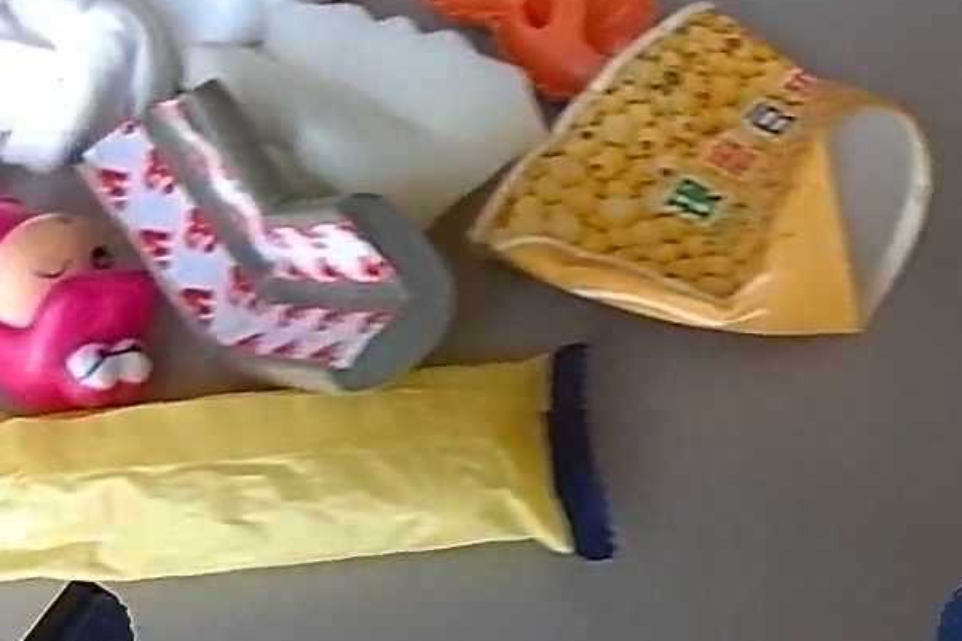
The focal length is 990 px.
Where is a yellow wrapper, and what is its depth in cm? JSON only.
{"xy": [709, 185], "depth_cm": 22.1}
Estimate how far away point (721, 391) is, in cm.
20.5
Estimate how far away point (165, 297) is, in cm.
20.7
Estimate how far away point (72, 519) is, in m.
0.168
